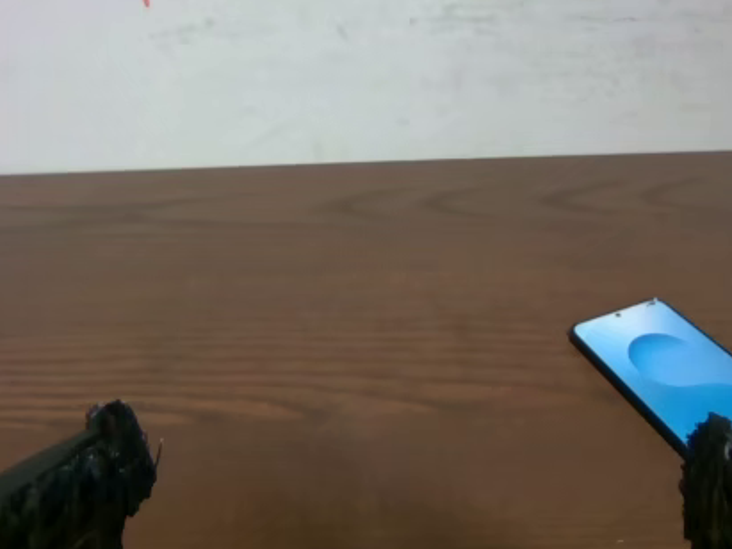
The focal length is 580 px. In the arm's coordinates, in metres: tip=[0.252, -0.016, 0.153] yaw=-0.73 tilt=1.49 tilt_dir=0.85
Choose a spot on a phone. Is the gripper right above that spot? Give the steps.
Phone: at (713, 396)
Going straight down, the gripper lands: below the picture
Gap right in the picture ≈ 0.161 m
Gap up in the picture ≈ 0.165 m
Picture right, in the arm's axes = (cos(yaw), sin(yaw)) = (cos(-0.73), sin(-0.73)) = (0.745, -0.667)
Picture up, in the arm's axes = (-sin(yaw), cos(yaw)) = (0.667, 0.745)
Move = gap right · picture right + gap up · picture up = 0.161 · (0.745, -0.667) + 0.165 · (0.667, 0.745) = (0.230, 0.016) m
Target = tip + move = (0.252, -0.016) + (0.230, 0.016) = (0.482, 0.000) m
Distance to move = √(0.230² + 0.016²) = 0.231 m
Lined up (within 0.02 m)? 0.231 ≥ 0.02, so no
